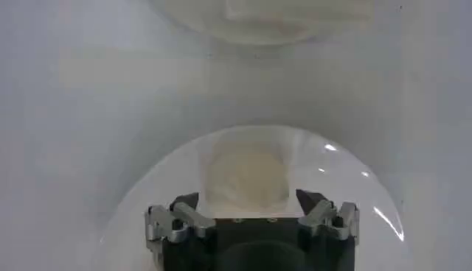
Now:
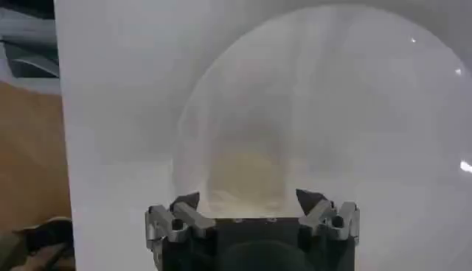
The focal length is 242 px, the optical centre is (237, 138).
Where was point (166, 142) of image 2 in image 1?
[89, 257]
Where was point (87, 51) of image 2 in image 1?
[2, 163]
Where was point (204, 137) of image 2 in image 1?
[130, 253]
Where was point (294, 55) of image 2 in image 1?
[220, 169]
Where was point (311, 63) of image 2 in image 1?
[237, 175]
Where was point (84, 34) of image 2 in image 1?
[1, 146]
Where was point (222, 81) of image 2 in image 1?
[147, 197]
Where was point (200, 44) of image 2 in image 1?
[129, 155]
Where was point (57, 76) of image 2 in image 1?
out of view
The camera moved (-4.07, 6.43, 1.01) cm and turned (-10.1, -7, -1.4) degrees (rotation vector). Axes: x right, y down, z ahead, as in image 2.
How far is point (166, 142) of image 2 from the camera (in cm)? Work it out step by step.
Same point in image 1: (89, 257)
Lens distortion: small
Without the rotation = (89, 257) rotated by (10.1, 7, 1.4) degrees = (133, 200)
Parallax in y = 200 - 142 = 58 px
Pixels from centre = 200 - 138 = 62 px
Depth = (focal length * move down - pixels from centre * move ahead) / parallax = (242 * 6.43 - 62 * 1.01) / 58 = (1556.06 - 62.62) / 58 = 1493.44 / 58 = 25.7 cm
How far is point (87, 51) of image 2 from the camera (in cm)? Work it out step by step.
Same point in image 1: (2, 163)
Lens distortion: small
Without the rotation = (2, 163) rotated by (10.1, 7, 1.4) degrees = (54, 115)
Parallax in y = 115 - 51 = 64 px
Pixels from centre = 115 - 138 = -23 px
Depth = (focal length * move down - pixels from centre * move ahead) / parallax = (242 * 6.43 - (-23) * 1.01) / 64 = (1556.06 - (-23.23)) / 64 = 1579.29 / 64 = 24.7 cm
